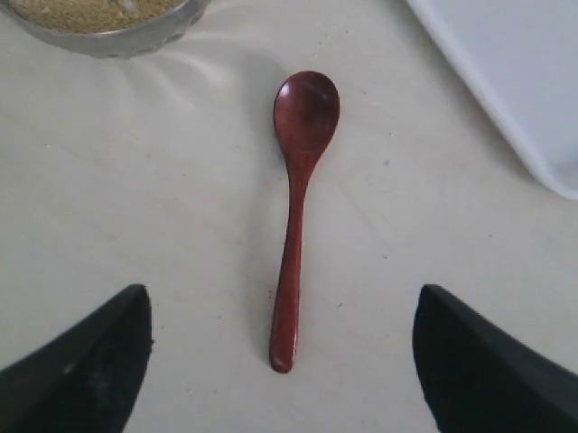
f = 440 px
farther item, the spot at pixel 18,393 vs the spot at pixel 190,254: The spot at pixel 190,254.
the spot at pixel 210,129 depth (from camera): 284 mm.
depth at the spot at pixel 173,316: 262 mm.
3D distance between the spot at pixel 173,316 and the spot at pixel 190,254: 36 mm.
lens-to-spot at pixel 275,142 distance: 284 mm.
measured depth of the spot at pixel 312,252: 271 mm.
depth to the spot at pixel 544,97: 292 mm.
